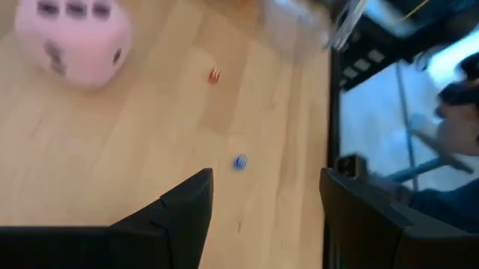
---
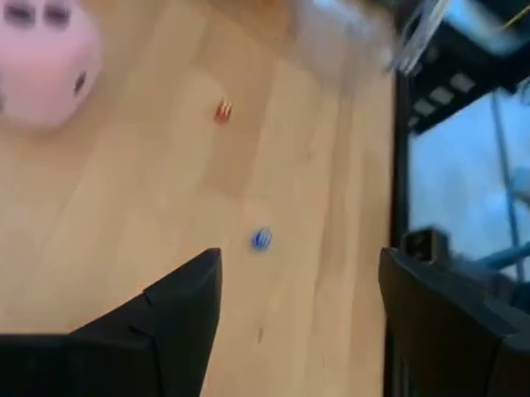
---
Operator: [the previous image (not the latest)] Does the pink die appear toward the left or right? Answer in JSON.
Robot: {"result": "left"}
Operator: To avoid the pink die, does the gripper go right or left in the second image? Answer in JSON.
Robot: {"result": "right"}
